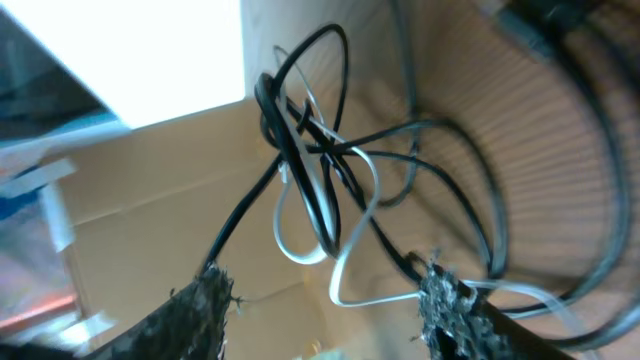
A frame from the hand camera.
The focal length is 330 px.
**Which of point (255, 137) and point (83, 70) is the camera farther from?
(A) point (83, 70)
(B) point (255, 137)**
B

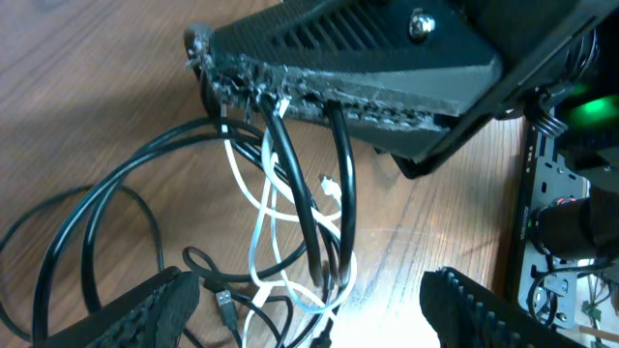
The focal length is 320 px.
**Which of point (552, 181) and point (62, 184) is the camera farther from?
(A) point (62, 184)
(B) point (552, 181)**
B

